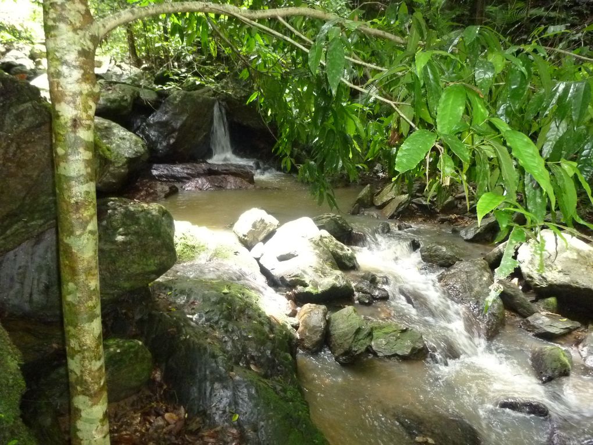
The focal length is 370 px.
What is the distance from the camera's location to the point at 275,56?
3109 millimetres

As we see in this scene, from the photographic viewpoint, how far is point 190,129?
1262 cm

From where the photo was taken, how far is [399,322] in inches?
227

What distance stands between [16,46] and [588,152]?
54.0 feet

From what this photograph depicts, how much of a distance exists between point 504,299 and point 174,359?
5.58 meters

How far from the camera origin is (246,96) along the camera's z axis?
13.9 m

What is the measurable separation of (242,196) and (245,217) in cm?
367

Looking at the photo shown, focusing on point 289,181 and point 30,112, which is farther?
point 289,181

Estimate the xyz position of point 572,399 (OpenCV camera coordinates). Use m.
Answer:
(3.42, 2.19, 4.57)

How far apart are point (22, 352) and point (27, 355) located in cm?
4

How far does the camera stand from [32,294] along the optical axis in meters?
2.83

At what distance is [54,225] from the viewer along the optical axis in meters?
2.93

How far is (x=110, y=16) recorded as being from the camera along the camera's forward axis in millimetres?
1536

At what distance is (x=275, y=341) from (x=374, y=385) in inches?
56.1

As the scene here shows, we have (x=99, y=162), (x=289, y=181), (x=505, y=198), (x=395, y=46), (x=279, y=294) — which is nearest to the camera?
(x=505, y=198)

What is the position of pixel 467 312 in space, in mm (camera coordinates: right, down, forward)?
(2822, 1485, 6094)

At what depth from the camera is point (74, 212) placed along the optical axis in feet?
5.01

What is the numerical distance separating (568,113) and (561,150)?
0.46 feet

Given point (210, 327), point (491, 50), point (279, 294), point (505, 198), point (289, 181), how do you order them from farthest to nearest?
point (289, 181)
point (279, 294)
point (210, 327)
point (491, 50)
point (505, 198)

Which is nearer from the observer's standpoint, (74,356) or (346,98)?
(74,356)

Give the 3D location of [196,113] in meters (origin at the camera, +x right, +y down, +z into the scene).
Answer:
(-3.41, -3.73, 12.63)

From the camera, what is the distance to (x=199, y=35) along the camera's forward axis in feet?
10.9
